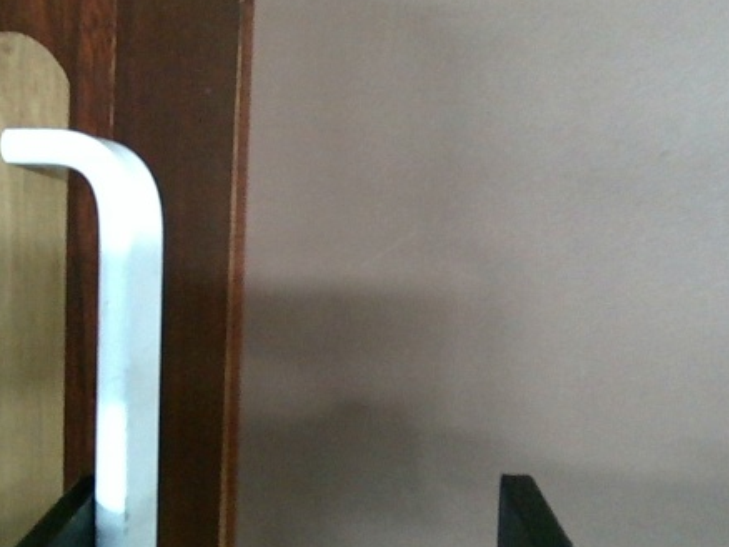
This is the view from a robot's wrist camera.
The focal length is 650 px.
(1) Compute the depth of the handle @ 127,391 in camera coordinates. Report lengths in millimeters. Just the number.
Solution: 127
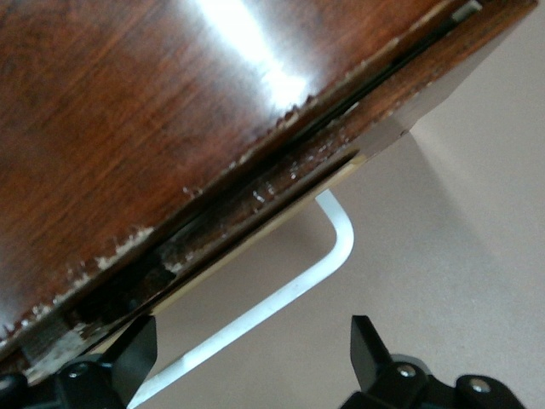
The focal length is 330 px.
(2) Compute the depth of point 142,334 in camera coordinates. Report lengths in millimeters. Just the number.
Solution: 134
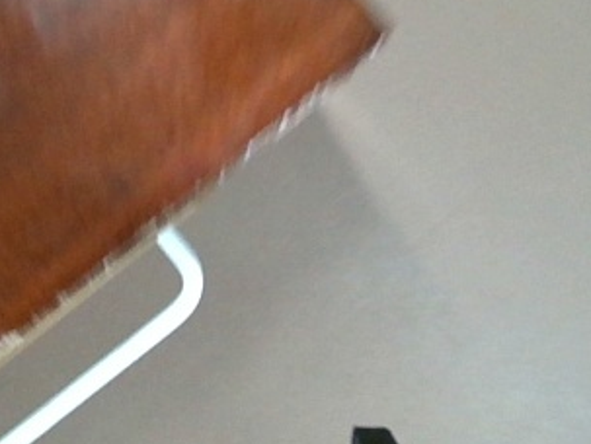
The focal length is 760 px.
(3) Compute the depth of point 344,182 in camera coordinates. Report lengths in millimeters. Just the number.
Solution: 435
